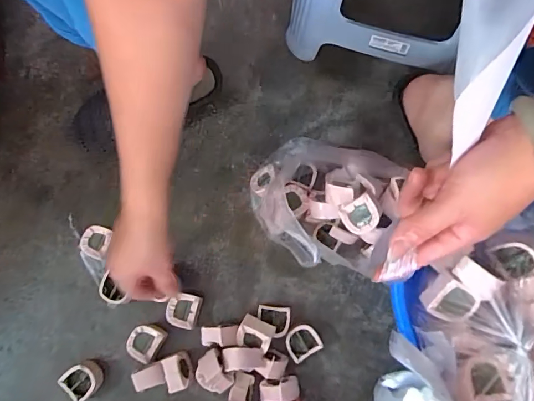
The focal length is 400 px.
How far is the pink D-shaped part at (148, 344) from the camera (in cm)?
56.9
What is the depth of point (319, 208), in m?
0.482
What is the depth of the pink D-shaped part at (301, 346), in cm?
56.7
